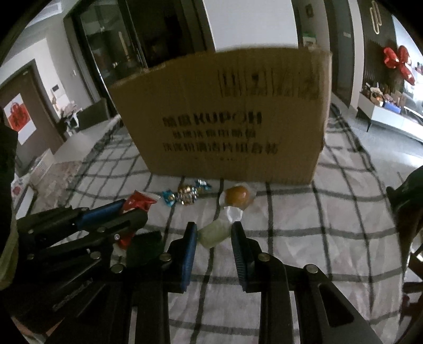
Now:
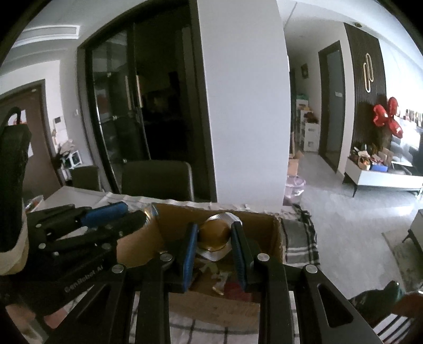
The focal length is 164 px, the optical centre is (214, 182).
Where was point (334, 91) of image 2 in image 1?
[342, 31]
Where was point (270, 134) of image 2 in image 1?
hidden
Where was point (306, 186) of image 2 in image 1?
hidden
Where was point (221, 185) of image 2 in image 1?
hidden
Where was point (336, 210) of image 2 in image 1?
hidden
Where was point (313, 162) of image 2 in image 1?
hidden
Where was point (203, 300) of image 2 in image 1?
[238, 60]
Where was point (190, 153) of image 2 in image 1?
hidden
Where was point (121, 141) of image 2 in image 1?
hidden
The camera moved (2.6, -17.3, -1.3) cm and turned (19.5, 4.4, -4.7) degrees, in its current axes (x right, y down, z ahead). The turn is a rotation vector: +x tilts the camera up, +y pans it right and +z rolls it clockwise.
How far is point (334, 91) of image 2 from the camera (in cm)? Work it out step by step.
Same point in image 1: (342, 31)
Lens distortion: too large to triangulate
Depth by eye ≈ 186.4 cm
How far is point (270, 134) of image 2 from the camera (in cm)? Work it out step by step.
Same point in image 1: hidden, so can't triangulate
Depth by eye ≈ 109.3 cm
